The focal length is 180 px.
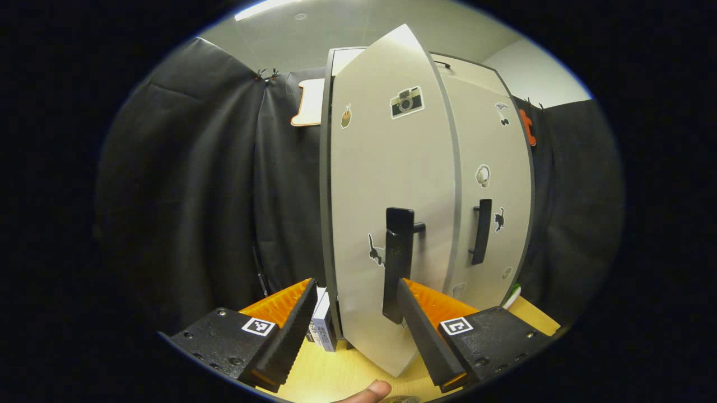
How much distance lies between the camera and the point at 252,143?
0.66 meters

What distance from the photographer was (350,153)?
27.9cm

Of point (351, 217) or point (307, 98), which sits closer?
point (351, 217)

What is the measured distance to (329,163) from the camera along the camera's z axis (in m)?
0.34

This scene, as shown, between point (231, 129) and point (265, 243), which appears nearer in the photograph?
point (231, 129)

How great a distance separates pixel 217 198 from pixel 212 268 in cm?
27.8

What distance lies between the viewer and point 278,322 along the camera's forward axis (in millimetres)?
69

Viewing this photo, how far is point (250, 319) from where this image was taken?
60mm

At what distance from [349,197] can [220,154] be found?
0.56 meters

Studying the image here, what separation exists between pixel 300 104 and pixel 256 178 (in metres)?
0.43

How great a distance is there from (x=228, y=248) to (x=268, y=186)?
1.130 ft

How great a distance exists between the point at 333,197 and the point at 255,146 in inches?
24.10

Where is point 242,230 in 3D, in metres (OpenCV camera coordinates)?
(-0.464, 0.119, 0.609)

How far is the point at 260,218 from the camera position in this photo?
700 mm

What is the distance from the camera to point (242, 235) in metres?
0.60

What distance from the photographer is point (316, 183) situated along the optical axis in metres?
0.73

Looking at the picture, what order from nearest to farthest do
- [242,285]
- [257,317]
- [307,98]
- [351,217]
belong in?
[257,317]
[351,217]
[242,285]
[307,98]

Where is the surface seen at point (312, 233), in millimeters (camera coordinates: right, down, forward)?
(-196, 143, 754)

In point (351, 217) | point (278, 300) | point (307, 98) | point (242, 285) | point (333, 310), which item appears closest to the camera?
point (278, 300)

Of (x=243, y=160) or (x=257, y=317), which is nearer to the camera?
(x=257, y=317)

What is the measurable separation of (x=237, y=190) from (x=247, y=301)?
536mm

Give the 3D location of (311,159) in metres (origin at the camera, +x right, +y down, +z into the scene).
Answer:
(-0.195, -0.217, 0.718)

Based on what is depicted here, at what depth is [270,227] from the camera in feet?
2.34
